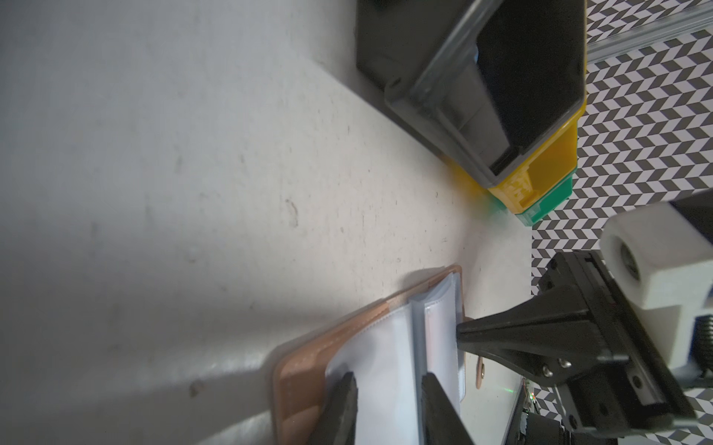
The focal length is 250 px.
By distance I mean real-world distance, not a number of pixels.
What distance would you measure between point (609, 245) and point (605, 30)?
0.832 metres

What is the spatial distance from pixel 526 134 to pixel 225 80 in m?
0.167

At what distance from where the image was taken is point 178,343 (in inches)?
2.21

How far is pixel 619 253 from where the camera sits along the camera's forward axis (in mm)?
113

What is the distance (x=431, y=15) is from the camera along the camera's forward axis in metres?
0.081

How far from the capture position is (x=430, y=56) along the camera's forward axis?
0.074m

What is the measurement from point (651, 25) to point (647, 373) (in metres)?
0.858

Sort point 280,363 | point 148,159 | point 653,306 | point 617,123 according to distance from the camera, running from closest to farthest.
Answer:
point 148,159
point 280,363
point 653,306
point 617,123

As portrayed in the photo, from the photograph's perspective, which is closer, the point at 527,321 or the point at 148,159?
the point at 148,159

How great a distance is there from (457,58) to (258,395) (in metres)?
0.110

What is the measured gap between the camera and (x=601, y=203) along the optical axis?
0.654 m

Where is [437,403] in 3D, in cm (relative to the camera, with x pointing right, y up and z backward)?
(1.9, -4.7, -7.4)

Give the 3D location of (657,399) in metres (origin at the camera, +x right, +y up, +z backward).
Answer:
(0.148, -0.080, -0.129)

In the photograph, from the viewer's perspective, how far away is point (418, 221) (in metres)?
0.147

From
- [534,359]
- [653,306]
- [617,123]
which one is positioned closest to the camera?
[653,306]

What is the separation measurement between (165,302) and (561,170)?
1.032ft

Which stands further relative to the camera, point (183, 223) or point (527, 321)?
point (527, 321)

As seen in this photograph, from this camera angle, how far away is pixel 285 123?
0.076m

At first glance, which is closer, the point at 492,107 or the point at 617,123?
the point at 492,107

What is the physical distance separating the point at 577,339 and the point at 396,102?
16.0cm

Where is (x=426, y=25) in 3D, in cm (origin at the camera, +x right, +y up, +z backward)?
(1.7, 6.5, -8.2)

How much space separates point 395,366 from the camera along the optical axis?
0.403 ft

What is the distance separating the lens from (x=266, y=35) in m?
0.071
